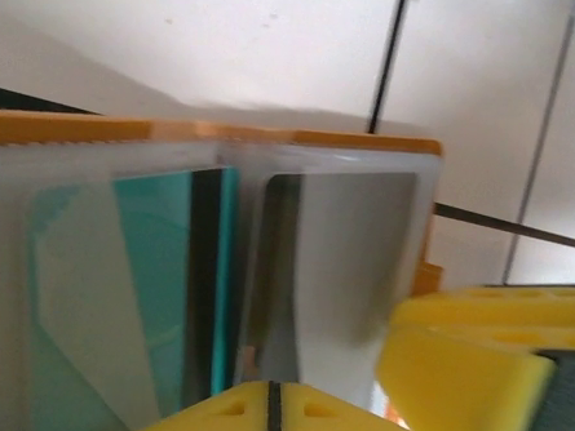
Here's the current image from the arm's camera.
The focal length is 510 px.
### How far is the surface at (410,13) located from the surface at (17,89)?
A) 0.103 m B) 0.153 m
A) 0.103 m

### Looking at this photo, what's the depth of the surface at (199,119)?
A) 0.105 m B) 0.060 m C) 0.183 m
A) 0.105 m

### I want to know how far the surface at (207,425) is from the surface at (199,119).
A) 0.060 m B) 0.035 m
A) 0.060 m

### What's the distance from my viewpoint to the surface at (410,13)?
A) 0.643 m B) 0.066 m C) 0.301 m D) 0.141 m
D) 0.141 m

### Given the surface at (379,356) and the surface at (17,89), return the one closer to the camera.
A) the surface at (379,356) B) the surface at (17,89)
B) the surface at (17,89)

